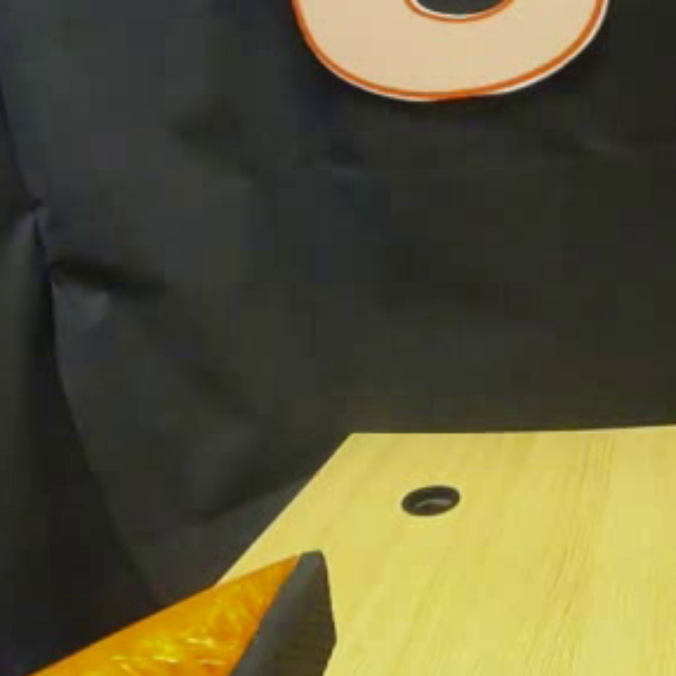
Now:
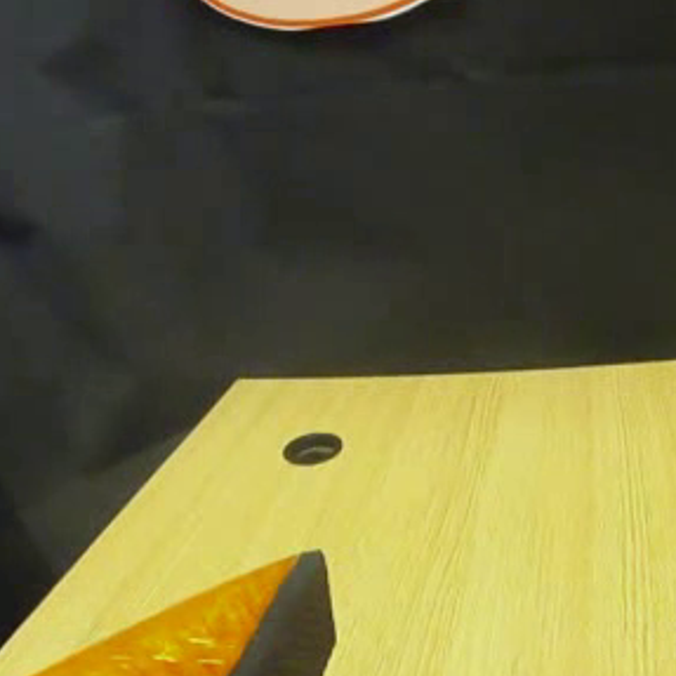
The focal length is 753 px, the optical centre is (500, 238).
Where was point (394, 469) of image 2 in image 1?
[510, 520]
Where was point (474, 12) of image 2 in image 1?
[594, 84]
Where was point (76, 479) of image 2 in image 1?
[190, 524]
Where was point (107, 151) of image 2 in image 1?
[235, 211]
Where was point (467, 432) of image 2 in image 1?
[584, 485]
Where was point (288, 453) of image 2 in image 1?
[406, 504]
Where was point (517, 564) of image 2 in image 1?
[635, 610]
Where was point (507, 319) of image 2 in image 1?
[624, 377]
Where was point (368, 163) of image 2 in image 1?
[494, 227]
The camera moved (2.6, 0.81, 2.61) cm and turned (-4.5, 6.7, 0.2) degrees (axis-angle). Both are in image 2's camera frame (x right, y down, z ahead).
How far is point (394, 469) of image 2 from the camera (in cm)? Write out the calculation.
In image 1: (510, 520)
Lens distortion: too large to triangulate
Depth ≈ 55.0 cm
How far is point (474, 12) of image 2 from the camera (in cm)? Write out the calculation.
In image 1: (594, 84)
Lens distortion: too large to triangulate
Depth ≈ 51.4 cm
